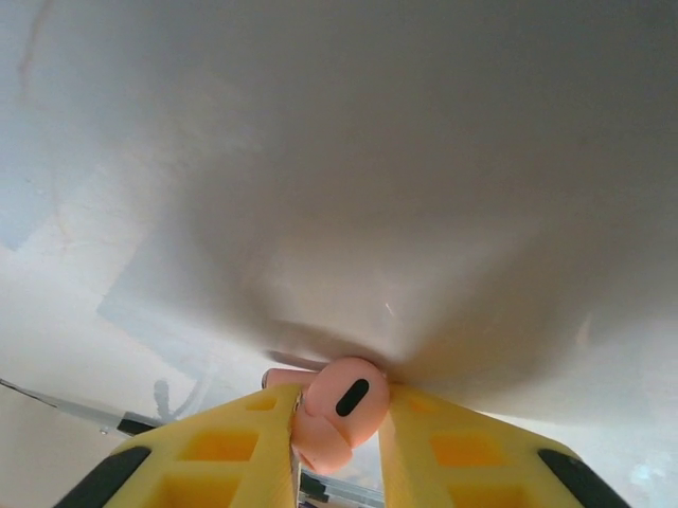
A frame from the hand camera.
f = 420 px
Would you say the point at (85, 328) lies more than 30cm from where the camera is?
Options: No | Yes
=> No
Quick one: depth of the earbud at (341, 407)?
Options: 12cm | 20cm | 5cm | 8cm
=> 8cm
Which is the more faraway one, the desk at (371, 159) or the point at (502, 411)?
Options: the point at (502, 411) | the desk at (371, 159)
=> the point at (502, 411)
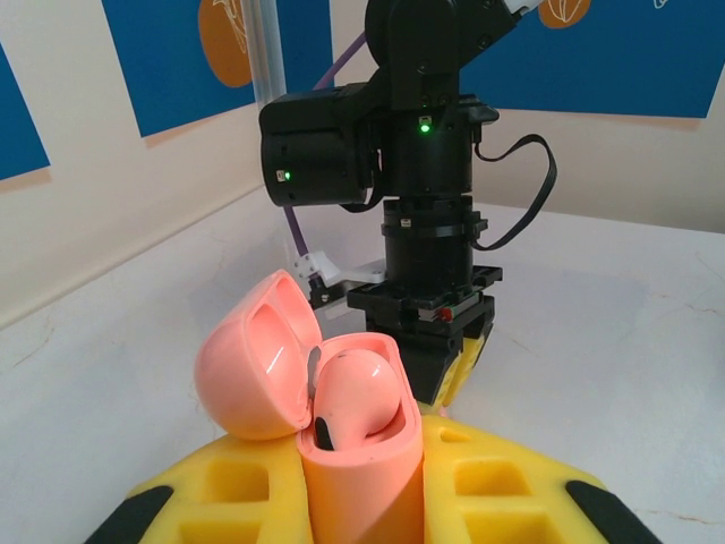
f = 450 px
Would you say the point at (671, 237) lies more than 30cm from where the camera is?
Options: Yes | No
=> Yes
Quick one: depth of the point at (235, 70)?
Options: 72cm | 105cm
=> 72cm
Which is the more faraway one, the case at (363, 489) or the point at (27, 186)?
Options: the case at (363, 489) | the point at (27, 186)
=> the point at (27, 186)
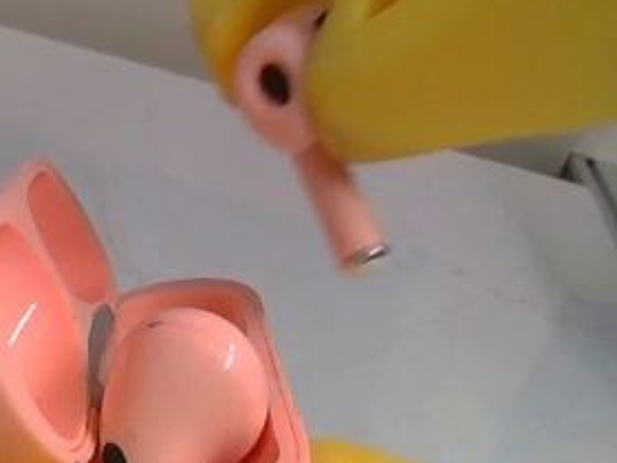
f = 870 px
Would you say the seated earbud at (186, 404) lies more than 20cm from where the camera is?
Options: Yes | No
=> No
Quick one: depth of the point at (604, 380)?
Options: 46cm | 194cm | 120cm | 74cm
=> 46cm
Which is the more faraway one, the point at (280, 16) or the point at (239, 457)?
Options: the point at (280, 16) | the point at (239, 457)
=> the point at (280, 16)
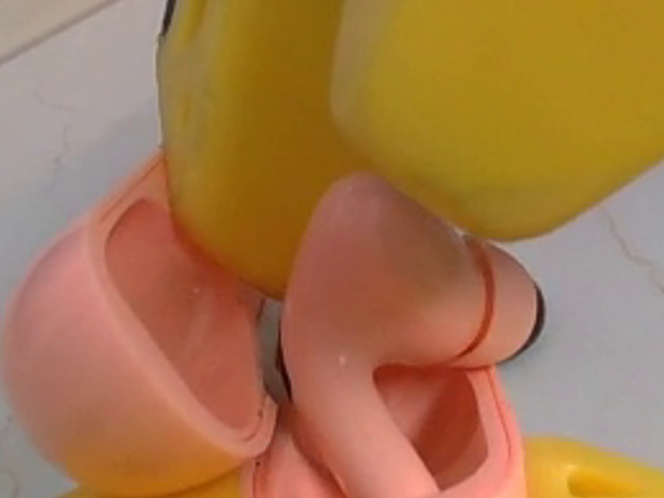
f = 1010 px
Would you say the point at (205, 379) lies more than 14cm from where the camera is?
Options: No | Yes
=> No
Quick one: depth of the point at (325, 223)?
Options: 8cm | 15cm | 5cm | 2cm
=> 8cm
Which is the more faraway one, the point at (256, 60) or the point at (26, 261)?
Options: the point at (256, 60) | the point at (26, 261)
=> the point at (26, 261)
